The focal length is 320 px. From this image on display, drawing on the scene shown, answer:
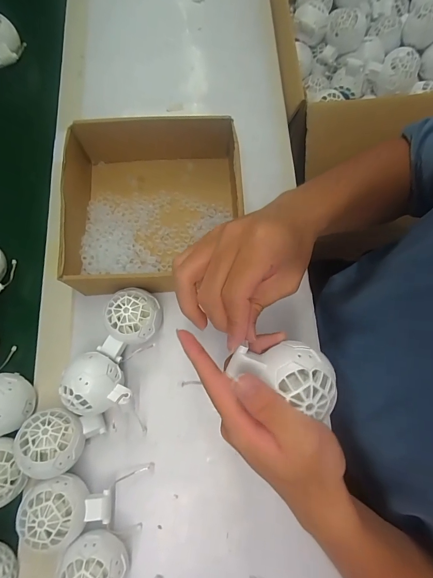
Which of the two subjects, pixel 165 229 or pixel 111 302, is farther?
pixel 165 229

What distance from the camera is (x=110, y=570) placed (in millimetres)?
289

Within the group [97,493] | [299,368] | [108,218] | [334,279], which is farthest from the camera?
[334,279]

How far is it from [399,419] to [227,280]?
0.674 ft

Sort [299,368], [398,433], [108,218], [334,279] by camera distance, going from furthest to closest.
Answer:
[334,279], [108,218], [398,433], [299,368]

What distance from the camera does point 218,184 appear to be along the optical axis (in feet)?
1.43

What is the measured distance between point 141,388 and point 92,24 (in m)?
0.58

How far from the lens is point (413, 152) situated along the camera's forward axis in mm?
334

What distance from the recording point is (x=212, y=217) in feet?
1.39

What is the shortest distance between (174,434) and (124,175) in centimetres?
33.7

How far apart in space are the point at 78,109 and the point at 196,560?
607mm

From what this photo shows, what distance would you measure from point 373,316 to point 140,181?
1.097ft

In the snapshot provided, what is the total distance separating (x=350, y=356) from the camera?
0.36m

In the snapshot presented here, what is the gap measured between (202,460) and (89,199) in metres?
0.35

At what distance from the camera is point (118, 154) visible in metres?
0.44

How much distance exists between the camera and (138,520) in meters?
0.34

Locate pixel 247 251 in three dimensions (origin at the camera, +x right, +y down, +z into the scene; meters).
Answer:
(0.021, -0.025, 0.216)

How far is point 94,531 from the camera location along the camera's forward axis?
0.31 meters

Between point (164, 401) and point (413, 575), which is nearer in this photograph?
point (413, 575)

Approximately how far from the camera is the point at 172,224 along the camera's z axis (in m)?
0.42

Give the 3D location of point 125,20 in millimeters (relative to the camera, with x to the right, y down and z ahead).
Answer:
(-149, -440, 526)

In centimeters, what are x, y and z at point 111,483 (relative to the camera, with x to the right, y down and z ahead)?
(-11.1, 20.6, 34.1)

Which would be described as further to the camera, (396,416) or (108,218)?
(108,218)
